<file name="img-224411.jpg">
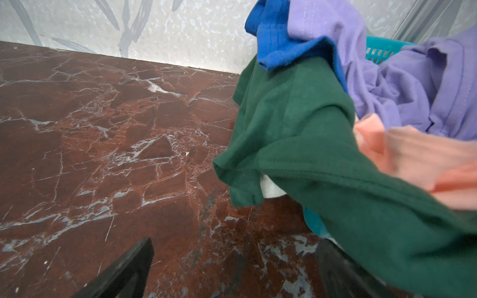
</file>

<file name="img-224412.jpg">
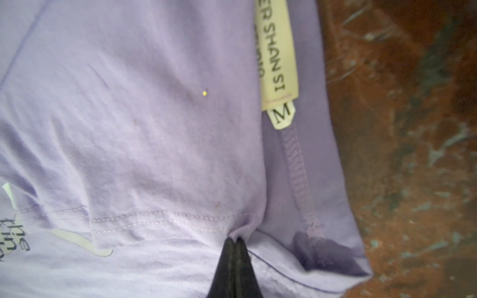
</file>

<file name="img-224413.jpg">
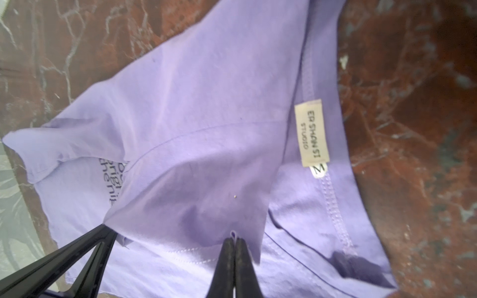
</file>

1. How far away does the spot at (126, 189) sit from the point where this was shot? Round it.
7 inches.
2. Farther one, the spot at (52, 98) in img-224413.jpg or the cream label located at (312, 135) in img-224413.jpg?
The spot at (52, 98) in img-224413.jpg.
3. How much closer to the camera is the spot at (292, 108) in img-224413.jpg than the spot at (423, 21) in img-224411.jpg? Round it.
8 inches.
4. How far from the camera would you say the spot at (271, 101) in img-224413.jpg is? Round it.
5 inches.
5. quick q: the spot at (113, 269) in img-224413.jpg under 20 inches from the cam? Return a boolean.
True
